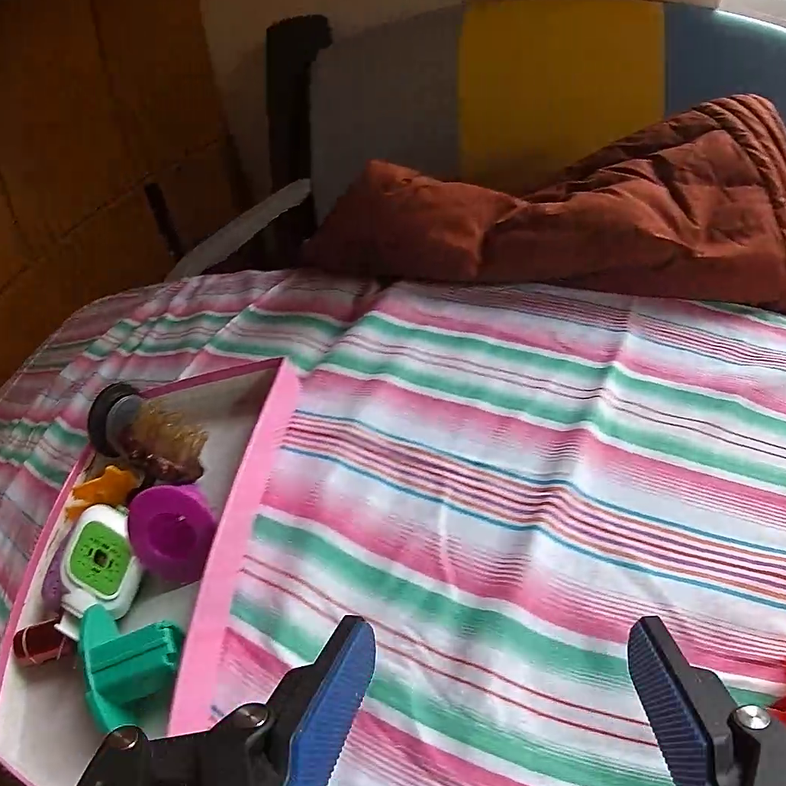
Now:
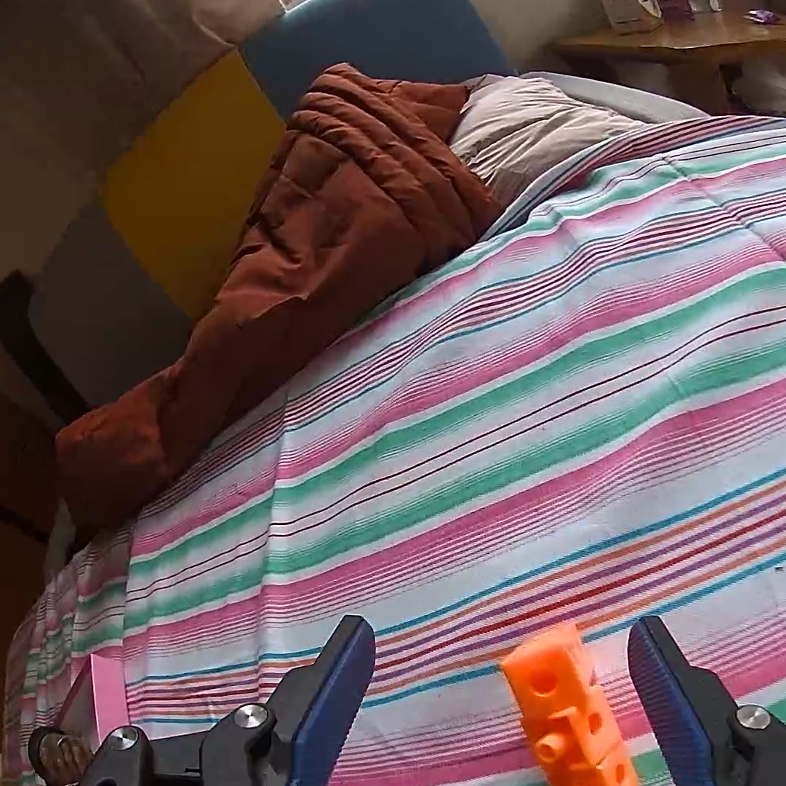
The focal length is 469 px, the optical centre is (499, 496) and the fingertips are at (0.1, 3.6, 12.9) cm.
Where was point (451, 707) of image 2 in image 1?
[736, 614]
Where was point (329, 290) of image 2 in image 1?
[712, 265]
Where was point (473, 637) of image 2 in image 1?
[769, 576]
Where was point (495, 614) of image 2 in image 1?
out of view
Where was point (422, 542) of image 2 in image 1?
[744, 490]
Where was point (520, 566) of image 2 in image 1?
out of view
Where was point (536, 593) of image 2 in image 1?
out of view
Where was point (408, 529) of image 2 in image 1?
[735, 475]
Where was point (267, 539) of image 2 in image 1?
[592, 397]
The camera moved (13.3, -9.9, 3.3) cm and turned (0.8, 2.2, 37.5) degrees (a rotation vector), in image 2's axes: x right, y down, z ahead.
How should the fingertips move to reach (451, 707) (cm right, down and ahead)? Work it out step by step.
Match in image 1: (736, 614)
Lens distortion: too large to triangulate
Depth: about 16.6 cm
Right of the camera: about -1.9 cm
Down from the camera: about 8.1 cm
Offset = (right, down, depth) - fingertips = (-1.9, 8.1, 16.6) - (0.1, 3.6, 12.9) = (-2.0, 4.5, 3.7) cm
Between the fingers? no
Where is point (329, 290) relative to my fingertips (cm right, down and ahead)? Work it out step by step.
Match in image 1: (712, 265)
Lens distortion: too large to triangulate
Depth: about 28.9 cm
Right of the camera: about -11.9 cm
Down from the camera: about -14.3 cm
Offset = (right, down, depth) - fingertips = (-11.9, -14.3, 28.9) - (0.1, 3.6, 12.9) = (-12.0, -17.9, 16.0) cm
Between the fingers? no
